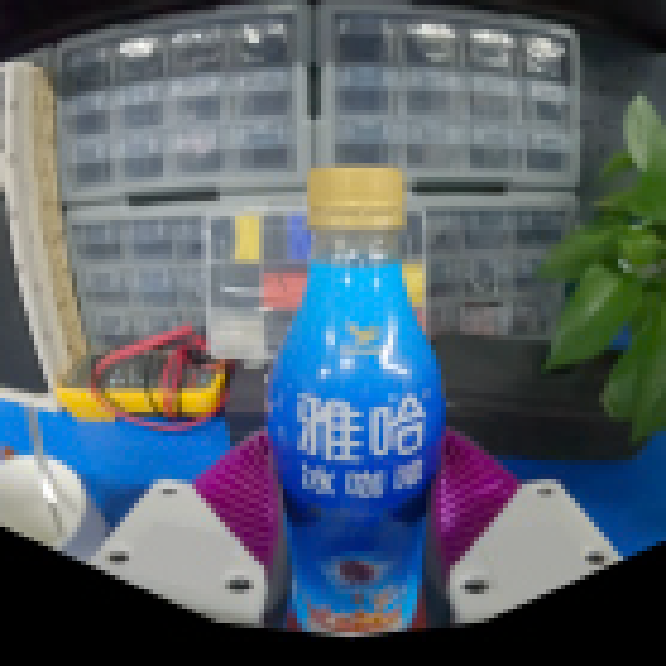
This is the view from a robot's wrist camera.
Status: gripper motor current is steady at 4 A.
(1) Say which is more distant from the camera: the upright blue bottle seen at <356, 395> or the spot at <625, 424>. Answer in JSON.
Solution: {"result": "spot at <625, 424>"}
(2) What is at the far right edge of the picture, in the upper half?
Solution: a green leafy plant
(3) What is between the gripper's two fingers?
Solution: a blue drink bottle
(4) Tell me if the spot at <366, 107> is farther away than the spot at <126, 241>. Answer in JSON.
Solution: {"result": false}
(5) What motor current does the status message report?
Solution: 4 A
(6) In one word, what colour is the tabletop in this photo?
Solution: Blue
